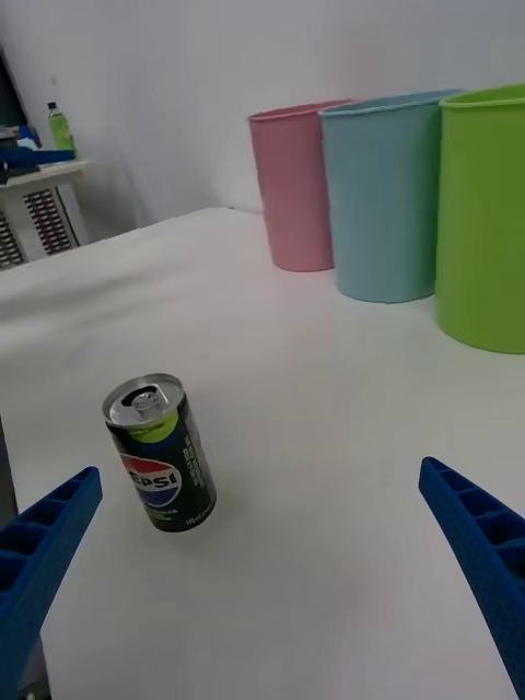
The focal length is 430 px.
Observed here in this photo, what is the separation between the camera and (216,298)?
0.635 metres

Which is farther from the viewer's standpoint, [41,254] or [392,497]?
[41,254]

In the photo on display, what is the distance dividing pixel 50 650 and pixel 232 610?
0.351 feet

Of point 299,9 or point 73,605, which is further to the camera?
point 299,9

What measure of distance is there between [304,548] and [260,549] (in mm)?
29

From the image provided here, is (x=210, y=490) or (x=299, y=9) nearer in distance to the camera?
(x=210, y=490)

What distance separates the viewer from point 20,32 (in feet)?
6.924

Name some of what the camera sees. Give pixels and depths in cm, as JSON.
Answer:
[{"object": "can", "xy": [163, 454], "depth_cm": 26.3}]

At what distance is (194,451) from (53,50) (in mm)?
2205

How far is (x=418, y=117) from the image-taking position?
42.4cm

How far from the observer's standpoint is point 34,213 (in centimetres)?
311.9

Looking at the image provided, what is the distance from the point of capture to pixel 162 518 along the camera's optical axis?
0.964ft

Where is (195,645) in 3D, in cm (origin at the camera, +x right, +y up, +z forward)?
(-3.5, -16.3, 23.6)

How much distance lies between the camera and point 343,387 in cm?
41.1

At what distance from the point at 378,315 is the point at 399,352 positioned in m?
0.085

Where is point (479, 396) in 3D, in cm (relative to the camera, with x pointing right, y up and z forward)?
(19.2, -3.8, 37.1)

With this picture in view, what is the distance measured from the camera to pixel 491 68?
0.475m

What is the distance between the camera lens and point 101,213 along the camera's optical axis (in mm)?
2329
